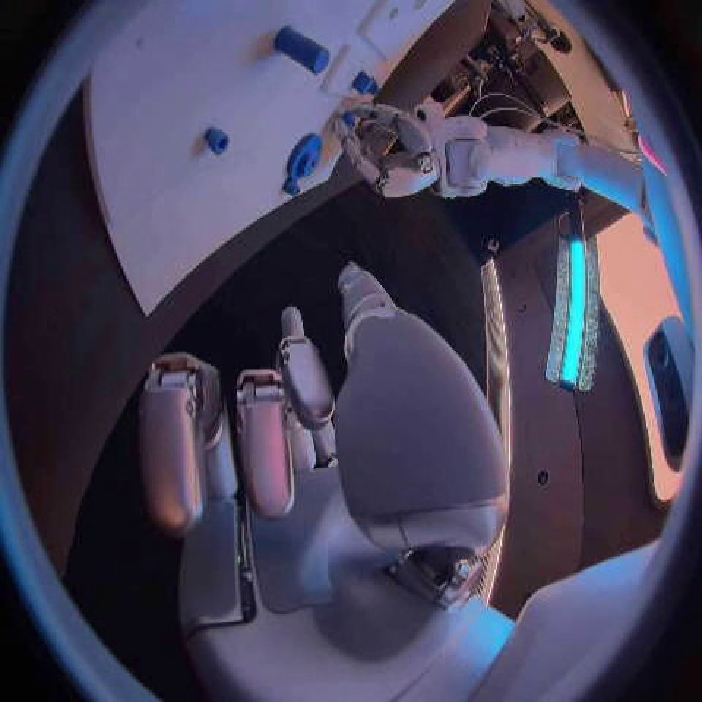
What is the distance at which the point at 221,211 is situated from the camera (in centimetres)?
16.9

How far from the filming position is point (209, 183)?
128mm

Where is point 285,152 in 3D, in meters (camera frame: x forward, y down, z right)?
(0.191, -0.195, -0.074)

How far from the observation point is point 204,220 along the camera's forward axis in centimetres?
15.3

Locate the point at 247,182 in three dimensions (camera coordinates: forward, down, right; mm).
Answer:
(174, -150, -110)

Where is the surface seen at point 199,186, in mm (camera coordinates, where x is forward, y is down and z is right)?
(119, -112, -126)

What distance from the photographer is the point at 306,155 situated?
21.4 cm

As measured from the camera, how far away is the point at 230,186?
0.155m

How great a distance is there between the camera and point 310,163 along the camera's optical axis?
0.746 feet

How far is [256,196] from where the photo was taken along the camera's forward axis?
8.23 inches

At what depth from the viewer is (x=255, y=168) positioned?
0.551ft

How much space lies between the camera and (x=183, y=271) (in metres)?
0.169
